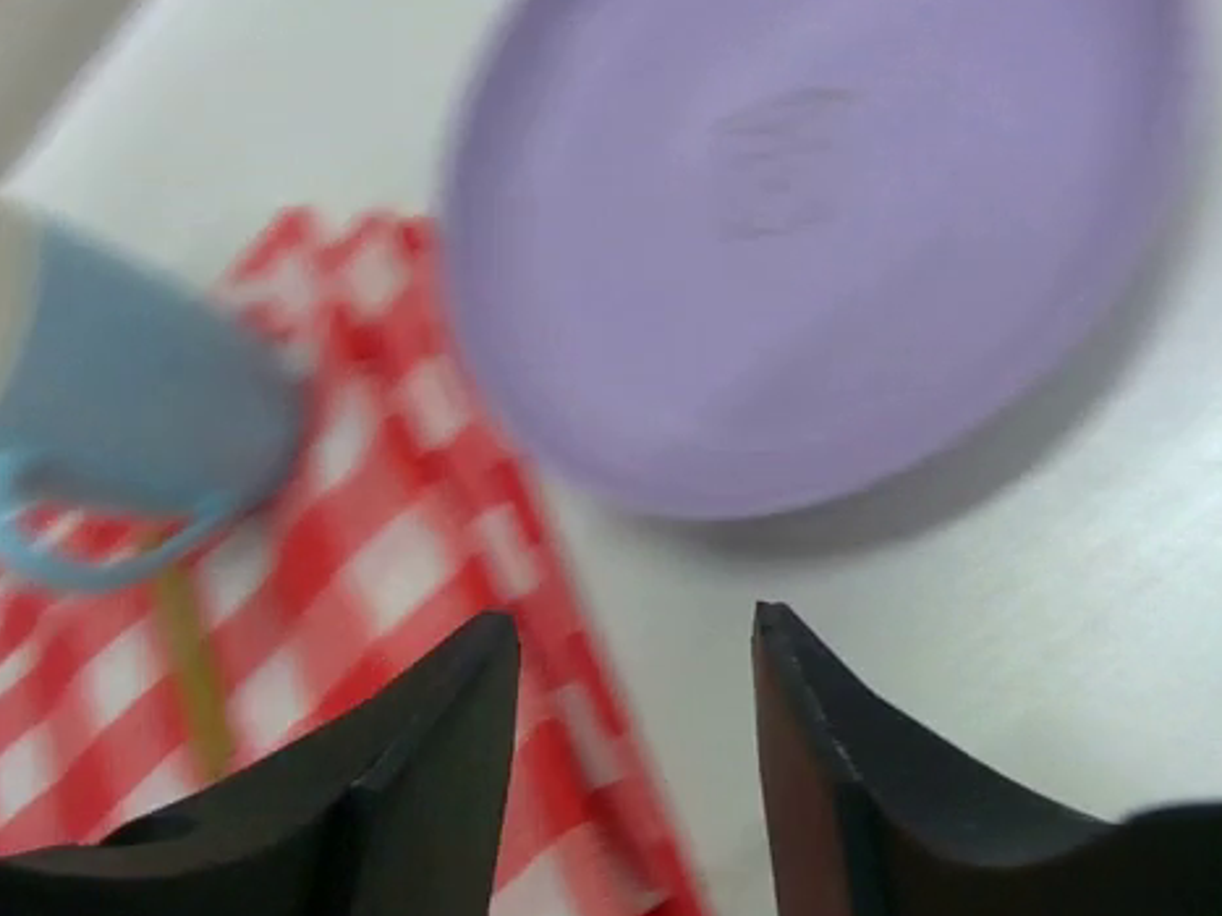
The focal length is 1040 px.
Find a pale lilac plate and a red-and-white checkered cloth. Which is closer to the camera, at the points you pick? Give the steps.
Pale lilac plate: at (825, 137), depth ≈ 26.6 cm
Red-and-white checkered cloth: at (17, 726), depth ≈ 37.9 cm
Compare the depths: 26.6 < 37.9
Closer: pale lilac plate
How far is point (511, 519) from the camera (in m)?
0.289
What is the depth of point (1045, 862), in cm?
4.0
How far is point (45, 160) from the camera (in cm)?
47.8
